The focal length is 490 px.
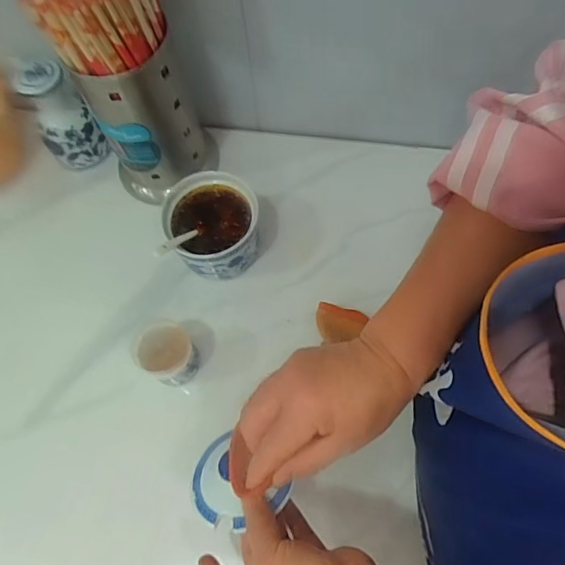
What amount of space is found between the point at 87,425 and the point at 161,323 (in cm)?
11.9

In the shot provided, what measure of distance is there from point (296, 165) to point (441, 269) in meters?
0.303

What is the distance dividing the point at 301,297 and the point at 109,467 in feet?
0.806

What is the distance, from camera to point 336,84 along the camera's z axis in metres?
0.511

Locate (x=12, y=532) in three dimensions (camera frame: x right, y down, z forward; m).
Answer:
(-0.242, 0.224, 0.438)

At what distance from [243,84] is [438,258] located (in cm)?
32.1

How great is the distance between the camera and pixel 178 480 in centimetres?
44.2

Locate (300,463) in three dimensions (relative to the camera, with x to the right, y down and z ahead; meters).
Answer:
(0.012, 0.119, 0.322)

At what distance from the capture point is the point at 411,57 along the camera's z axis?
470 millimetres

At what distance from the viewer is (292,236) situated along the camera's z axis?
21.58 inches

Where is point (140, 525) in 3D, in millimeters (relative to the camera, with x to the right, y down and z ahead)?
(-126, 216, 434)

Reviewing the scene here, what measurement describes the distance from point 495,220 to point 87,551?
0.429 metres

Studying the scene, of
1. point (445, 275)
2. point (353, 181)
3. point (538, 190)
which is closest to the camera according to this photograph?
point (538, 190)

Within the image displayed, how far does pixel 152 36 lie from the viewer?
15.81 inches

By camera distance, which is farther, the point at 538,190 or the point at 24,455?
the point at 24,455

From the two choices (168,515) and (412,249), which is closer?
(168,515)

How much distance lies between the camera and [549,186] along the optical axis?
285 mm

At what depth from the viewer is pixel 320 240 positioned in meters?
0.543

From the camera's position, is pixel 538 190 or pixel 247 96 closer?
pixel 538 190

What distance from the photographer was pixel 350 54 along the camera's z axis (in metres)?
0.476

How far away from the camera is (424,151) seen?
572mm

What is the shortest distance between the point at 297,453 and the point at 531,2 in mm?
403

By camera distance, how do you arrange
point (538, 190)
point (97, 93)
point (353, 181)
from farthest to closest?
point (353, 181), point (97, 93), point (538, 190)
